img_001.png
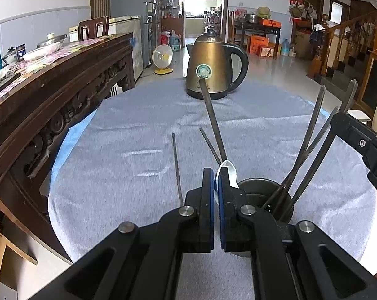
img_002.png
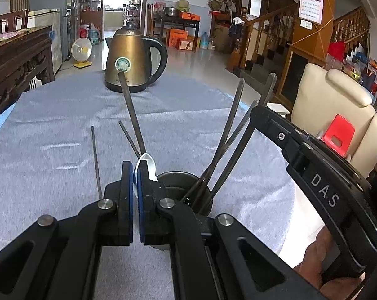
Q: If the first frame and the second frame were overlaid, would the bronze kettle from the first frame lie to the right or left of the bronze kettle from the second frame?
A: right
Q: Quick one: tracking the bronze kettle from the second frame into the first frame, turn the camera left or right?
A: right
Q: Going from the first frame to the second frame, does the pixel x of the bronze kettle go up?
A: no
